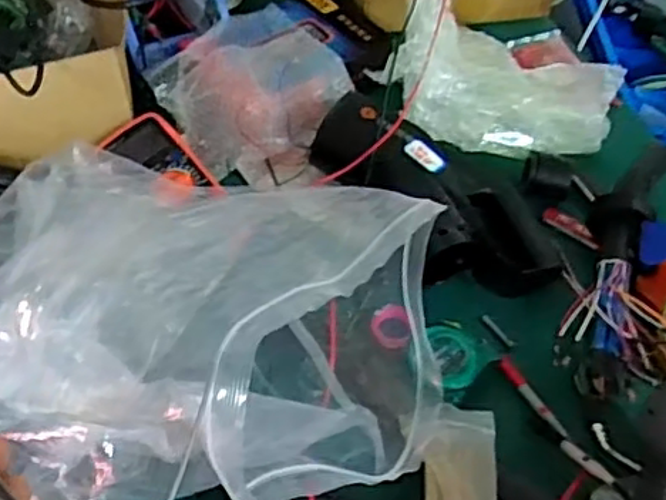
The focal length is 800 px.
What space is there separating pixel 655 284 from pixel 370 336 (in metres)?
0.268

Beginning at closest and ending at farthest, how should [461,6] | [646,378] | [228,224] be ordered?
[228,224] < [646,378] < [461,6]

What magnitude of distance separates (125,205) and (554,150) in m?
0.448

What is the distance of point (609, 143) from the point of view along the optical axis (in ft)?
2.781

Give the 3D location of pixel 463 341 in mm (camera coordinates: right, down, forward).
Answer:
(110, 77, 679)

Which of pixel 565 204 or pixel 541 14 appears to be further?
pixel 541 14

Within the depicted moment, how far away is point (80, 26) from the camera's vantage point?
83.6cm

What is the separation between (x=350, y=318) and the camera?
0.709m

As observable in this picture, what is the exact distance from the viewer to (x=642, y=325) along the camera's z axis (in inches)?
27.10

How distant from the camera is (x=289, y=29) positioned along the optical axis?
0.876 meters

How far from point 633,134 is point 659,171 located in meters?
0.051

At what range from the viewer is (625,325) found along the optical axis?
665 mm

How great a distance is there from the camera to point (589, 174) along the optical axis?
0.809 m

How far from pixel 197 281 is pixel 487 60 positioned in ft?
1.425

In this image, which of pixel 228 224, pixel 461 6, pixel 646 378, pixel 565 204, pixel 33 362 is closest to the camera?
pixel 33 362

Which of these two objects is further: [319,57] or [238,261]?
[319,57]

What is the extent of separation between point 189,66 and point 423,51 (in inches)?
9.25

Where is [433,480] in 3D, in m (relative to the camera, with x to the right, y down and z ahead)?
(0.072, 0.166, 0.578)

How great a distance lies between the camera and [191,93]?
80.8 cm

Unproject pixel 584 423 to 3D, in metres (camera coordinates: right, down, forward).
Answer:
(0.208, 0.144, 0.670)

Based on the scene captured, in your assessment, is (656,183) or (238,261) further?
(656,183)

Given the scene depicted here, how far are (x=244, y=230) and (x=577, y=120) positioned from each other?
0.433 m

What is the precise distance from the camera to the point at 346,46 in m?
0.868
